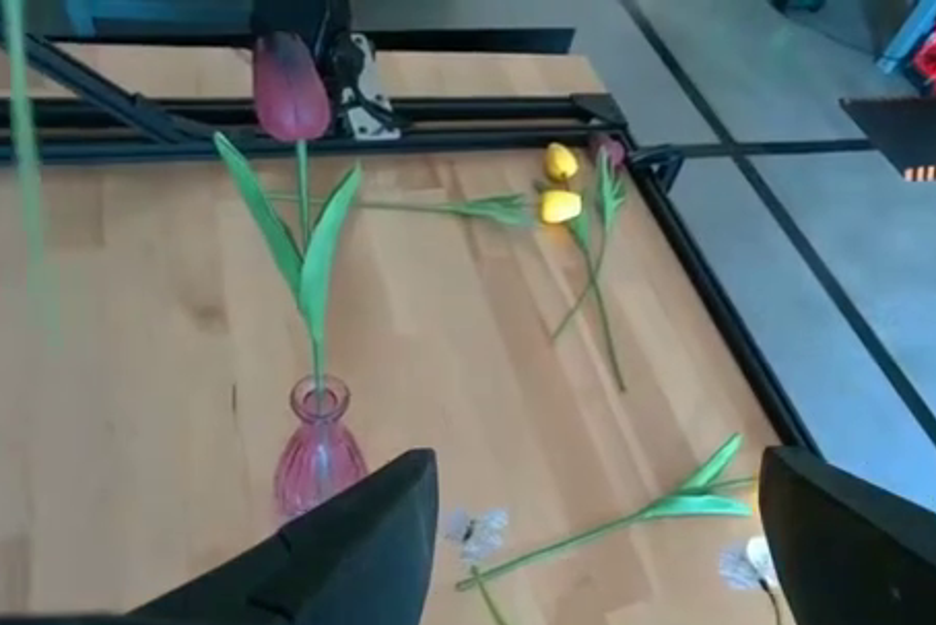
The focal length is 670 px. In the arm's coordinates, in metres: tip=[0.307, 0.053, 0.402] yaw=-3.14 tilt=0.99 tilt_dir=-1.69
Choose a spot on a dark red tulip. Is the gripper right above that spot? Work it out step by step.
Dark red tulip: pixel (291, 91)
Going straight down, the gripper lands: below the image
Offset right in the image ≈ -0.108 m
Offset up in the image ≈ 0.231 m
Image right, in the arm's axes = (cos(yaw), sin(yaw)) = (cos(-3.14), sin(-3.14)) = (-1.000, -0.002)
Image up, in the arm's axes = (-sin(yaw), cos(yaw)) = (0.002, -1.000)
Move = offset right × image right + offset up × image up = -0.108 × (-1.000, -0.002) + 0.231 × (0.002, -1.000) = (0.108, -0.231) m
Target = tip + move = (0.307, 0.053) + (0.108, -0.231) = (0.415, -0.178) m
Distance to move = √(0.108² + (-0.231)²) = 0.255 m
Lined up (within 0.02 m)? 0.255 ≥ 0.02, so no
